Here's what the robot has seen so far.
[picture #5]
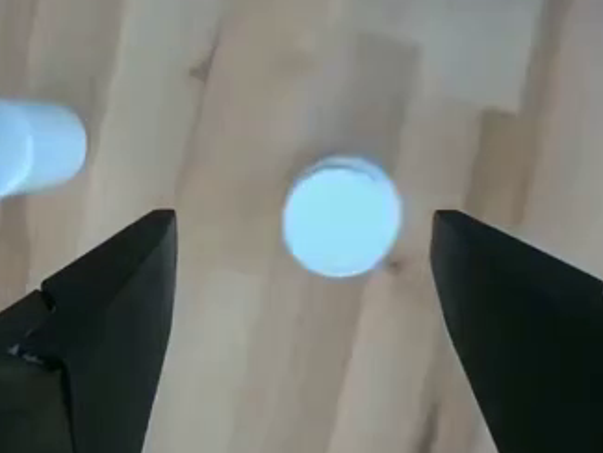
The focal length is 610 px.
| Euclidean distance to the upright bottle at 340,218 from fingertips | 87mm |
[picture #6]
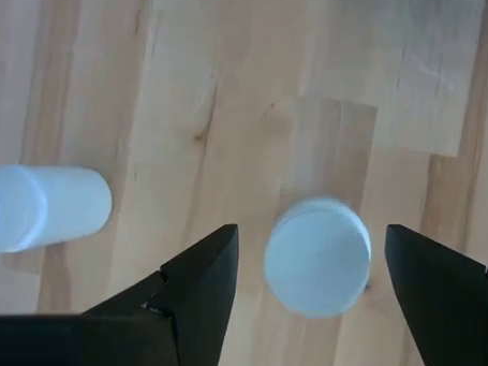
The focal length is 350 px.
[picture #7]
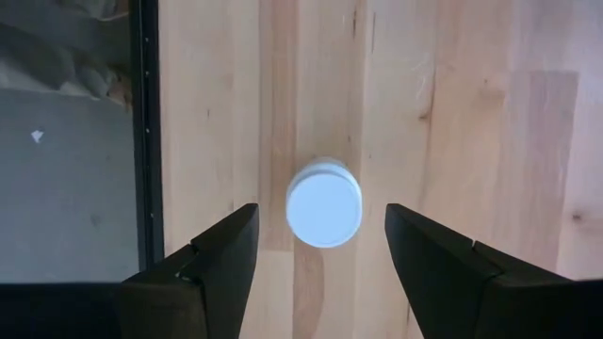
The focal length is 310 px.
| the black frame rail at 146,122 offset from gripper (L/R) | 120mm to the left |
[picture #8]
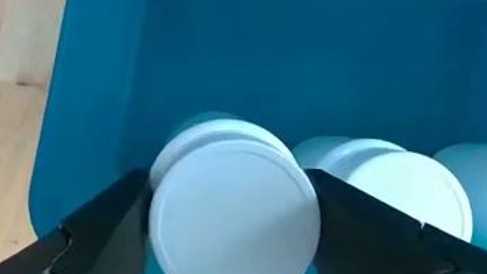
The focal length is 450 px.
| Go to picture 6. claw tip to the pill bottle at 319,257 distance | 10mm |
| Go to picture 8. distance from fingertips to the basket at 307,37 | 98mm |
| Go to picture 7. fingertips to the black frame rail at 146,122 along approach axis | 119mm |
